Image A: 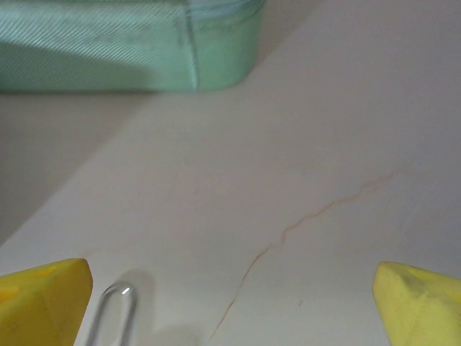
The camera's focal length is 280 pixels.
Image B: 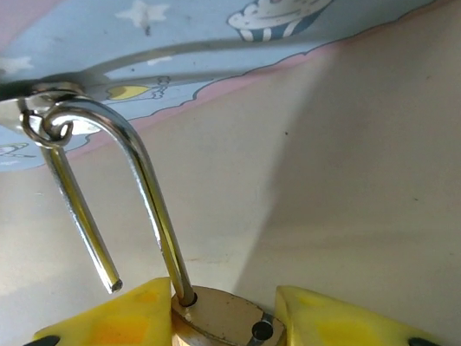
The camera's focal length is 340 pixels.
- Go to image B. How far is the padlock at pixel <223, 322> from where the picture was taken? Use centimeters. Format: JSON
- {"value_cm": 7.8}
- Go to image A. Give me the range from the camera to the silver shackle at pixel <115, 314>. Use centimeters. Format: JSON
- {"value_cm": 18.8}
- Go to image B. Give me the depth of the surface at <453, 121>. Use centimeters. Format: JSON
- {"value_cm": 6.8}
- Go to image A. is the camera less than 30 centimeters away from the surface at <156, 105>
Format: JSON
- {"value": true}
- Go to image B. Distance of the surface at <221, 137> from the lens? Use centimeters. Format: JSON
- {"value_cm": 9.7}
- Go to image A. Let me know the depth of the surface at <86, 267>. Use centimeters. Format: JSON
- {"value_cm": 9.4}
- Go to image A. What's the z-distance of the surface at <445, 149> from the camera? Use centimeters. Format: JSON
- {"value_cm": 23.1}
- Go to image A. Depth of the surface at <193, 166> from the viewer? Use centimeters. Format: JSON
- {"value_cm": 21.5}
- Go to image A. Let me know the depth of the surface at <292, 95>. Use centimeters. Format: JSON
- {"value_cm": 23.4}
